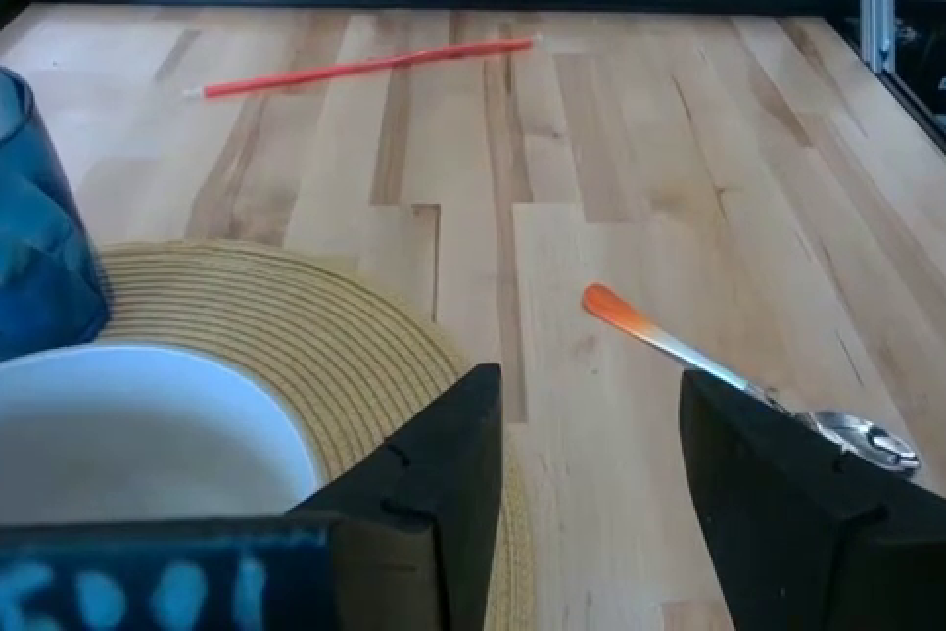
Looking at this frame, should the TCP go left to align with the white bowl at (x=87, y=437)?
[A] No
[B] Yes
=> [B]
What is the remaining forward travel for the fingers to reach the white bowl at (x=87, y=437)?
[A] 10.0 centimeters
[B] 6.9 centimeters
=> [A]
